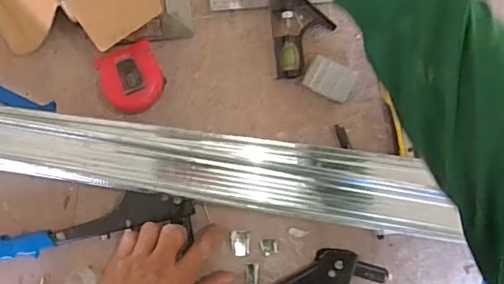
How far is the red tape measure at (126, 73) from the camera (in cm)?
53.3
